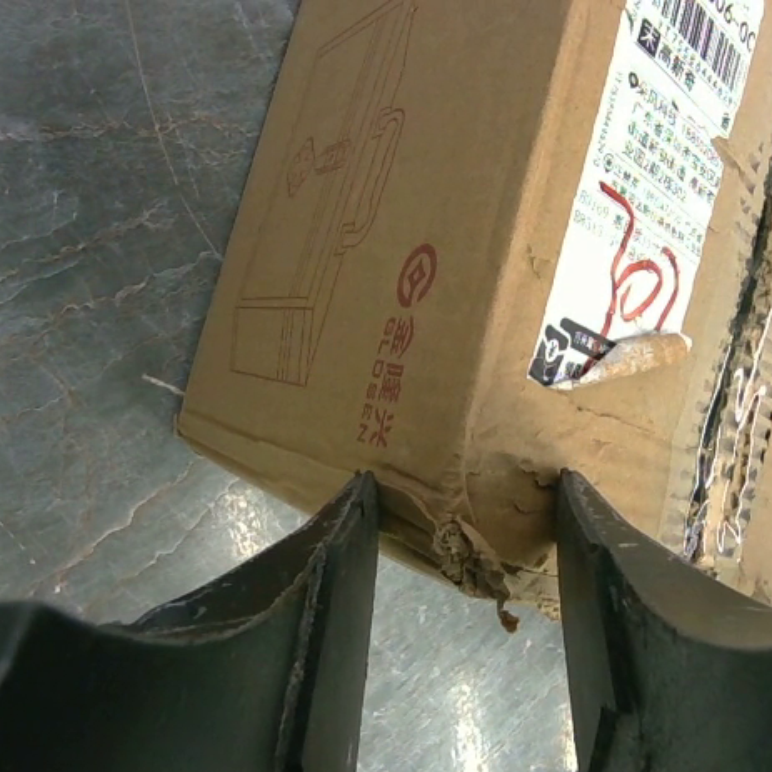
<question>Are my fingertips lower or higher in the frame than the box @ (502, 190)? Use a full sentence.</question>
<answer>The fingertips are lower in the frame.</answer>
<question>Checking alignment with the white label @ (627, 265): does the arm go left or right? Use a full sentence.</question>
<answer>The white label @ (627, 265) is positioned to the gripper's right.</answer>
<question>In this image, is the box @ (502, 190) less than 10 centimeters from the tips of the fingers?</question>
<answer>Yes.</answer>
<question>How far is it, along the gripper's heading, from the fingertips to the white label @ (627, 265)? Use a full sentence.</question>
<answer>Looking down the gripper's axis, the fingertips are behind the white label @ (627, 265) by 1.6 inches.</answer>
